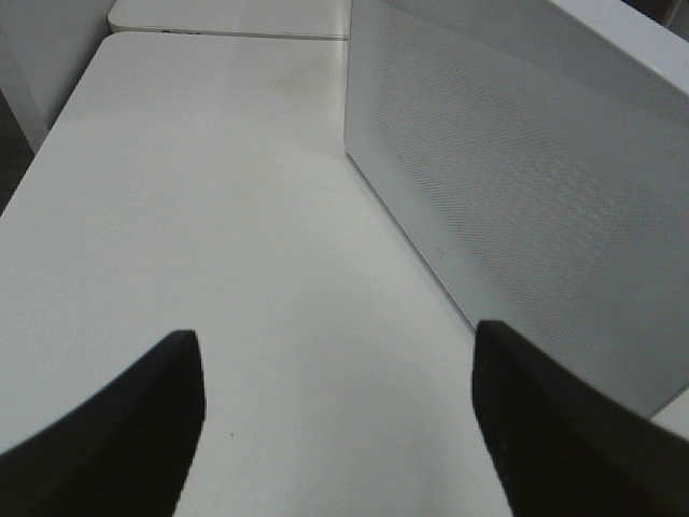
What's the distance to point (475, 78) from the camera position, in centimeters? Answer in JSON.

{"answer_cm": 32.0}

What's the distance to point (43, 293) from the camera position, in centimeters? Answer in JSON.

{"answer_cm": 43.3}

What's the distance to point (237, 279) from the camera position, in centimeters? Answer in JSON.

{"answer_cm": 44.7}

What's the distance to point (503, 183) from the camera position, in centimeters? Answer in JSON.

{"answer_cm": 32.4}

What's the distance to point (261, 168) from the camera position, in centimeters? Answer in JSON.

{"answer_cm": 54.1}

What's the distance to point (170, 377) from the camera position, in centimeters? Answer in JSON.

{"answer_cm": 10.0}

